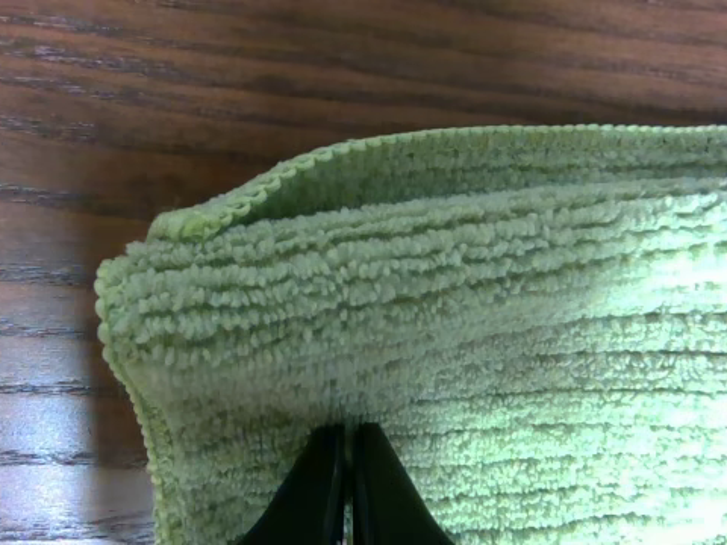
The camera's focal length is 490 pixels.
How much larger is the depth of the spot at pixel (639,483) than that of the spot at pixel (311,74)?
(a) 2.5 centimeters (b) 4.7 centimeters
(a) 2.5 centimeters
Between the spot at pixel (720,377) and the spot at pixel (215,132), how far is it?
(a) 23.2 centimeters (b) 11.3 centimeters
(b) 11.3 centimeters
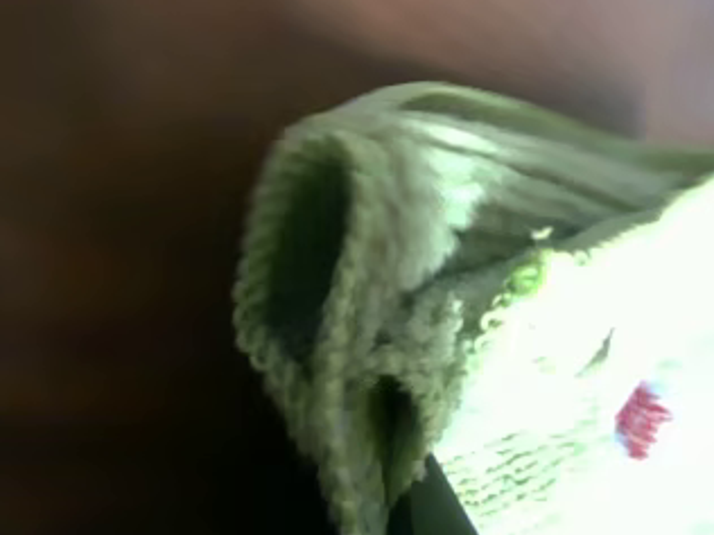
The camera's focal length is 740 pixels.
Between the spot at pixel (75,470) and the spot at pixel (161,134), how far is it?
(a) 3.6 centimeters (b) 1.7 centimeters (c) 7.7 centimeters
(a) 3.6 centimeters
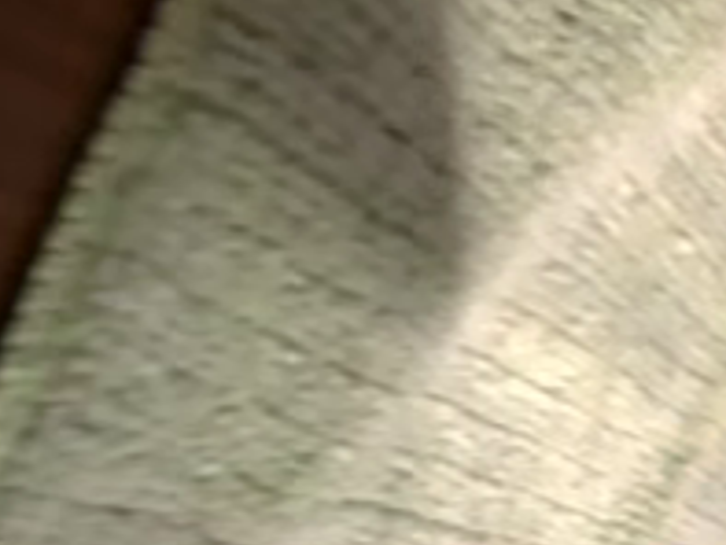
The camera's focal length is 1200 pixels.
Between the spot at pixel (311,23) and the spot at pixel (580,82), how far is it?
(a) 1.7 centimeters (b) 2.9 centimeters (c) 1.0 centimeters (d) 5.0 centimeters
(d) 5.0 centimeters
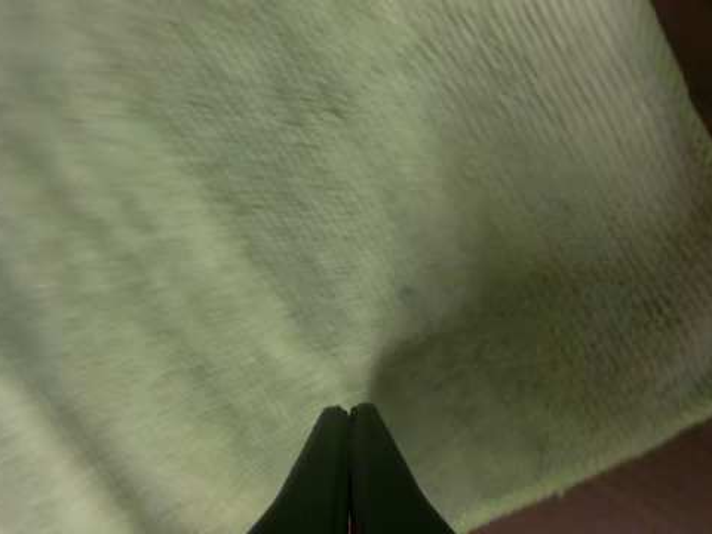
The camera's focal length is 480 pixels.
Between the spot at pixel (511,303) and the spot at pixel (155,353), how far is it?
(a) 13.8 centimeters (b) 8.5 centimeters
(b) 8.5 centimeters
